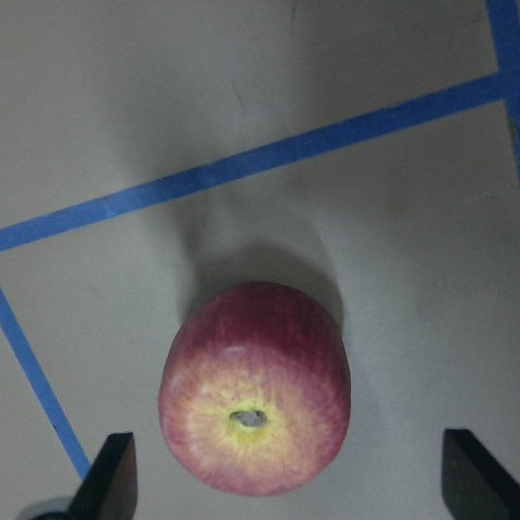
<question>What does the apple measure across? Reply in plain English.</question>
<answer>My estimate is 6.9 cm.</answer>
